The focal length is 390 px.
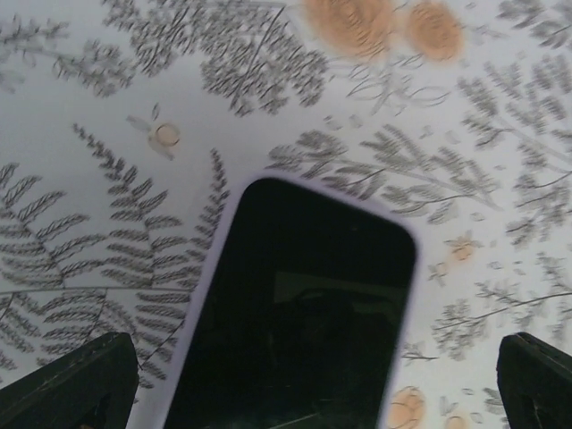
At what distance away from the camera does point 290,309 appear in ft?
0.416

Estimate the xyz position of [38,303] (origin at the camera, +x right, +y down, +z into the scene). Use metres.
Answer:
(-0.073, 0.026, 0.118)

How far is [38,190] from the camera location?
4.74 inches

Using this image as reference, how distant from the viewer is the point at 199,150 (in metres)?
0.135

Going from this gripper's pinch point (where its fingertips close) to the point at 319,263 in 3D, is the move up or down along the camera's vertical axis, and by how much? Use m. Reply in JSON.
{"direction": "up", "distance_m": 0.018}

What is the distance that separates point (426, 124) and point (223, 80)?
87 millimetres

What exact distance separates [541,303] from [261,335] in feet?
0.451

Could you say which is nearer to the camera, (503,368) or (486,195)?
(503,368)

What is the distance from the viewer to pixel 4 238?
0.117 m

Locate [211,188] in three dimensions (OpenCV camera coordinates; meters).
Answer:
(-0.025, -0.009, 0.135)

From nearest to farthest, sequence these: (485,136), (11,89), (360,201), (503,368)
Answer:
(503,368) → (11,89) → (360,201) → (485,136)

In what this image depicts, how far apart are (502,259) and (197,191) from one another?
0.136m

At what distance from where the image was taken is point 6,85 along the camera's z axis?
12.0cm

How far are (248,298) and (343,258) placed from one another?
35 millimetres

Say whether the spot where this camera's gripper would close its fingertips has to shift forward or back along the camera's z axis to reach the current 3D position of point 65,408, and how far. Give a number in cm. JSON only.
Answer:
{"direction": "back", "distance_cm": 2.2}

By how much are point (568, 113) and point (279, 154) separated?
0.159 metres

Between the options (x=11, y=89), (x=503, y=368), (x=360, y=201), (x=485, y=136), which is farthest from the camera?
(x=485, y=136)

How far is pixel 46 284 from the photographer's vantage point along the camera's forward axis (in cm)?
11.9

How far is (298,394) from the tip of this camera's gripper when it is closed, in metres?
0.041

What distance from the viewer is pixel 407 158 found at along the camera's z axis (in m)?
0.159

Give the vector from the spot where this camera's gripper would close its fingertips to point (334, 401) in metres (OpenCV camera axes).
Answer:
(0.008, 0.029, 0.034)

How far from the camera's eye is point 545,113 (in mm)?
185

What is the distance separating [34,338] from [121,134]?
6.6 cm

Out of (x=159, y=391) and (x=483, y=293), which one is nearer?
(x=159, y=391)

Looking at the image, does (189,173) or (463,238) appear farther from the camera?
(463,238)

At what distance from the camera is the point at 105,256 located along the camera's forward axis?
4.88 inches

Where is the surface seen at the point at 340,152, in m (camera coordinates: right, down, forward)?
(0.022, -0.024, 0.150)
